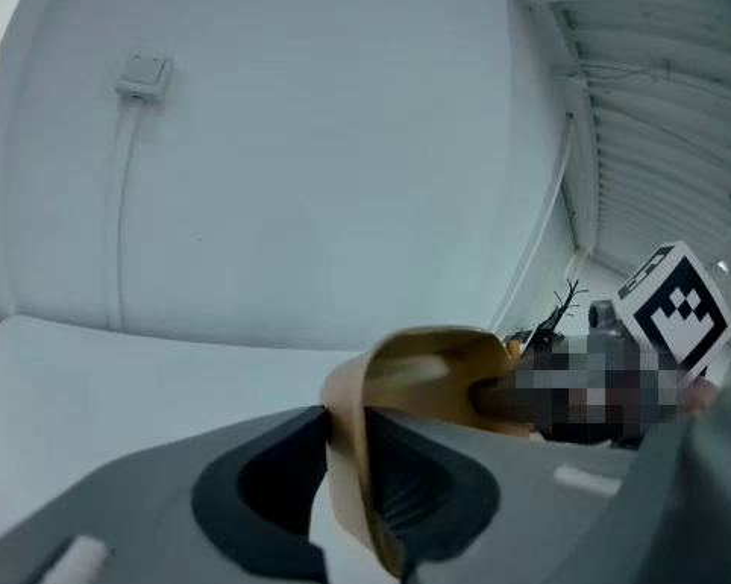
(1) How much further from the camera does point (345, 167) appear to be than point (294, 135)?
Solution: 0.094 meters.
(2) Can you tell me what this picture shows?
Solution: A gripper with dark fingertips pinches the rim of a tan, open container above a white surface, with a pale wall behind and a black-and-white patterned cube off to the right.
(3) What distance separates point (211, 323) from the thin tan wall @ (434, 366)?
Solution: 0.513 meters.
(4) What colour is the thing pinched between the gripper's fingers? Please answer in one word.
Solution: Tan
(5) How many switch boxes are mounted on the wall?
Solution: Just one
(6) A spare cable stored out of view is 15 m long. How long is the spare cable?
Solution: The spare cable is 15 m long.
